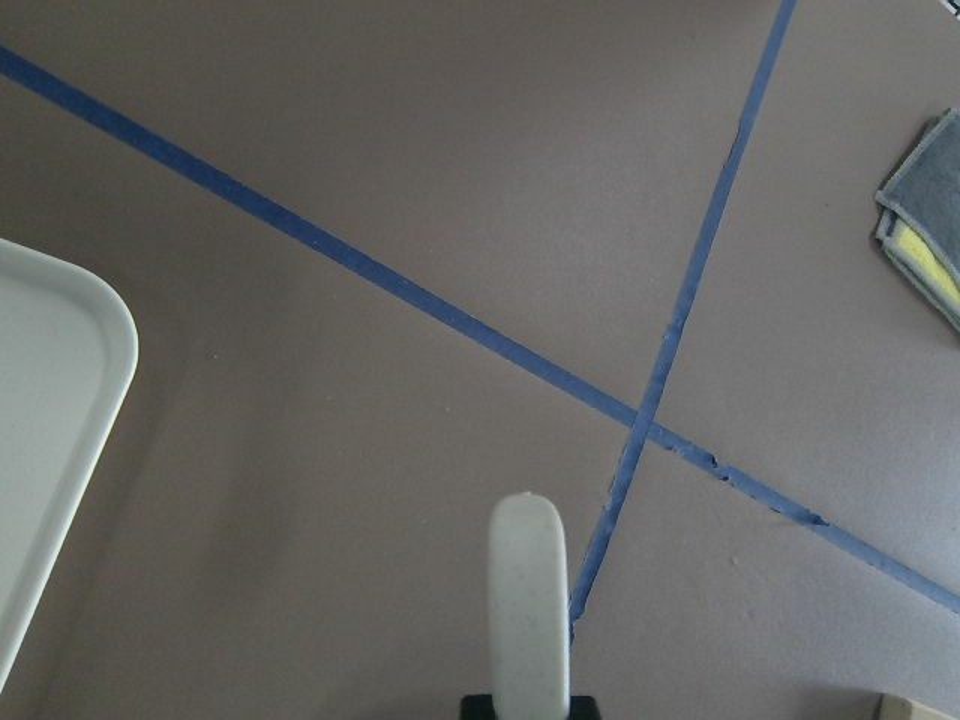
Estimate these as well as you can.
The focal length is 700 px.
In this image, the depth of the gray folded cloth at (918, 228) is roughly 444 millimeters.
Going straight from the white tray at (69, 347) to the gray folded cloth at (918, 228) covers 477 millimeters.
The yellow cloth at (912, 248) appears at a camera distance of 442 millimeters.
